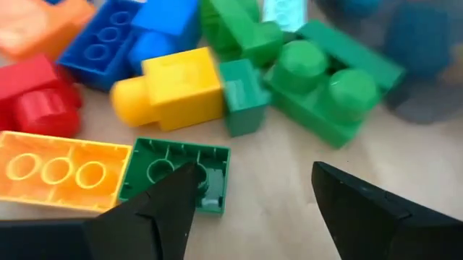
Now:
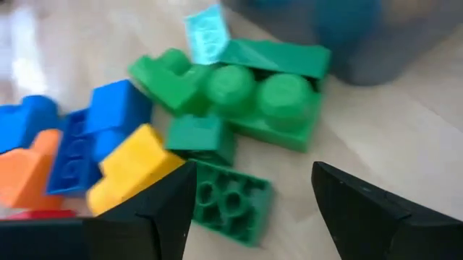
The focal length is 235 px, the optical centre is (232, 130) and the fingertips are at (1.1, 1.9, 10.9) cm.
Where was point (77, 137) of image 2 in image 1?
[116, 25]
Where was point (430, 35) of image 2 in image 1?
out of view
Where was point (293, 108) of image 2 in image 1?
[361, 105]
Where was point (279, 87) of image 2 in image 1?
[360, 81]
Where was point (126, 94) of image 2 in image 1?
[193, 11]
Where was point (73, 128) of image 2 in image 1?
[112, 14]
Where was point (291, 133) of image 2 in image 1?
[338, 126]
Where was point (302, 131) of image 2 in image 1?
[349, 128]
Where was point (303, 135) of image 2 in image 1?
[350, 132]
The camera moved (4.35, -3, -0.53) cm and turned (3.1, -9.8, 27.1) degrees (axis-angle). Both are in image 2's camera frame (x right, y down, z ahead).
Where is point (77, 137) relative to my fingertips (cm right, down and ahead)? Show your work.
Match in image 1: (116, 25)
Lens distortion: small
Corrected for the turn = (116, 25) rotated by (-3.1, 9.8, -27.1) degrees = (134, 96)
Disparity in x = 134 − 77 = 57 px
Pixels from centre = 134 − 232 = -98 px
Depth = (focal length × move right − pixels from centre × move ahead) / disparity = (235 × 4.35 − (-98) × (-0.53)) / 57 = (1022.25 − 51.94) / 57 = 970.31 / 57 = 17.0 cm
Right of the camera = (x − centre x) × depth / focal length = (77 − 232) × 17.0 / 235 = -11.2 cm
Down from the camera = (y − centre y) × depth / focal length = (137 − 130) × 17.0 / 235 = 0.5 cm
Offset = (right, down, depth) − fingertips = (-11.2, 0.5, 17.0) − (1.1, 1.9, 10.9) = (-12.3, -1.4, 6.1) cm
Between the fingers? no
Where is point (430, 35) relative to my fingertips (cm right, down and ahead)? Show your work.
Match in image 1: out of view, so can't triangulate
Estimated depth ≈ 12.0 cm
Right of the camera = (x − centre x) × depth / focal length = (430 − 232) × 12.0 / 235 = 10.1 cm
Down from the camera = (y − centre y) × depth / focal length = (35 − 130) × 12.0 / 235 = -4.9 cm
Offset = (right, down, depth) − fingertips = (10.1, -4.9, 12.0) − (1.1, 1.9, 10.9) = (9.0, -6.8, 1.1) cm
Between the fingers? no
